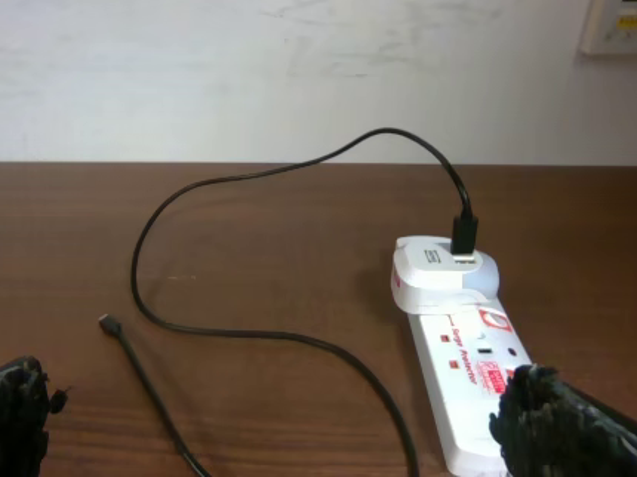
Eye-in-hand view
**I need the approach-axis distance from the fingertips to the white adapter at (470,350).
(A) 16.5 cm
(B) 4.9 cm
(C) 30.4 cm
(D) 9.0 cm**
A

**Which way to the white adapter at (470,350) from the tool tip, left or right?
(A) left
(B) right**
B

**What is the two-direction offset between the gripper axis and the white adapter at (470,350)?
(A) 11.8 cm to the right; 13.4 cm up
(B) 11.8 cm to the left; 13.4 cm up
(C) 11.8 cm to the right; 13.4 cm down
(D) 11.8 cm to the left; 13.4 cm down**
C

